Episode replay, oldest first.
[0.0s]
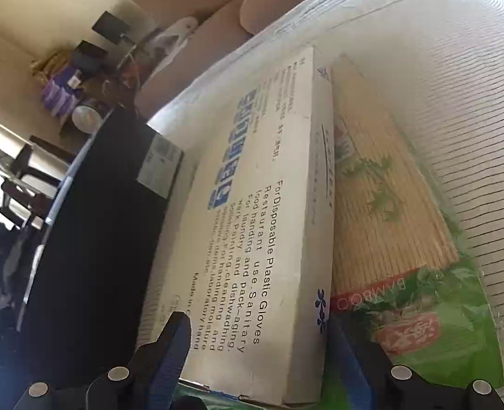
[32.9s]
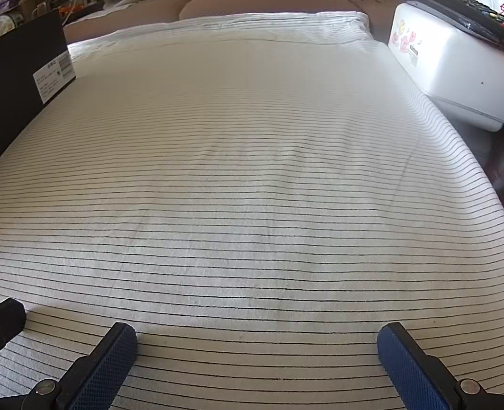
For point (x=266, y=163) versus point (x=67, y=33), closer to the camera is point (x=266, y=163).
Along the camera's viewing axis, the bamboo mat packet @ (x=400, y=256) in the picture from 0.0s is 4.8 inches out.
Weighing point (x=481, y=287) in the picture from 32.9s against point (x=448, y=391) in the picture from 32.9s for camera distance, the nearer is point (x=448, y=391) in the picture from 32.9s.
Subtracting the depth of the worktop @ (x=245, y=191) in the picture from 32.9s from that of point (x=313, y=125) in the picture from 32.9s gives 1.9 inches.
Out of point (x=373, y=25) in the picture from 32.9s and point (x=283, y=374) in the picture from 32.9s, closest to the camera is point (x=283, y=374) in the picture from 32.9s.
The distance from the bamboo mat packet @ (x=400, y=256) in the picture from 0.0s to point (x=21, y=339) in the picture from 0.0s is 10.9 inches.
